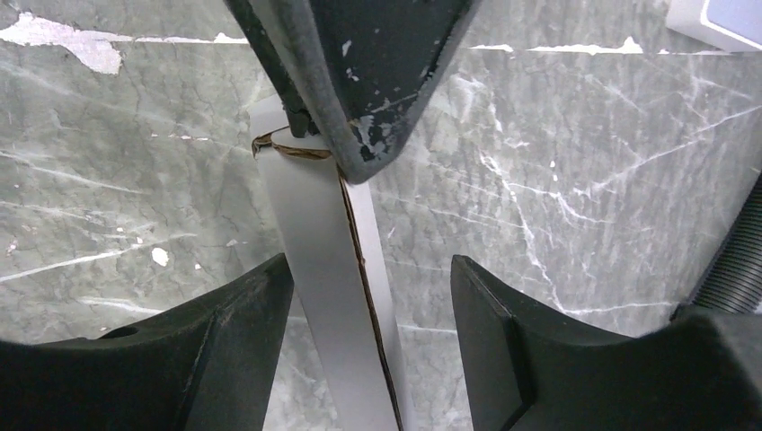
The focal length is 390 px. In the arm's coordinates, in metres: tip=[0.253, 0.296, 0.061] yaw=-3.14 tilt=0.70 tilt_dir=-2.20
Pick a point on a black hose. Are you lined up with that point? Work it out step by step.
Black hose: pixel (729, 289)
Going straight down, the gripper lands at: (329, 221)
Gap right in the image ≈ 0.393 m
Gap up in the image ≈ -0.126 m
Image right, in the arm's axes = (cos(yaw), sin(yaw)) = (cos(-3.14), sin(-3.14)) = (-1.000, -0.002)
Image up, in the arm's axes = (-sin(yaw), cos(yaw)) = (0.002, -1.000)
Move = gap right · image right + gap up · image up = 0.393 · (-1.000, -0.002) + (-0.126) · (0.002, -1.000) = (-0.393, 0.125) m
New position = tip + move = (0.253, 0.296) + (-0.393, 0.125) = (-0.140, 0.421) m
Distance to move = √((-0.393)² + 0.125²) = 0.412 m
Lined up (within 0.02 m)? 0.412 ≥ 0.02, so no
